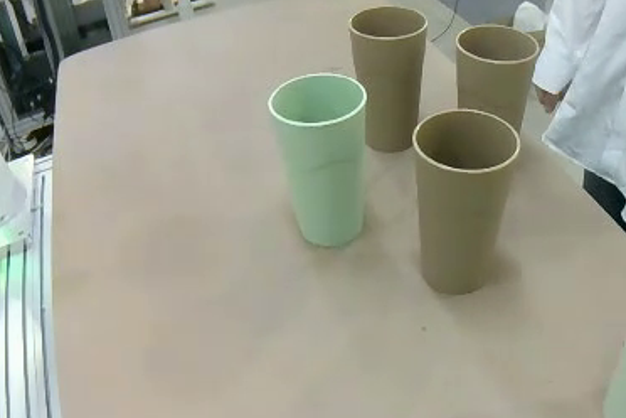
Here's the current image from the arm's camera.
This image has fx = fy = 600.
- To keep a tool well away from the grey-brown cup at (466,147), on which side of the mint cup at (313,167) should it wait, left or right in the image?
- Left
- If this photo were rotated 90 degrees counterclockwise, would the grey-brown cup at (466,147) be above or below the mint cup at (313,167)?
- Above
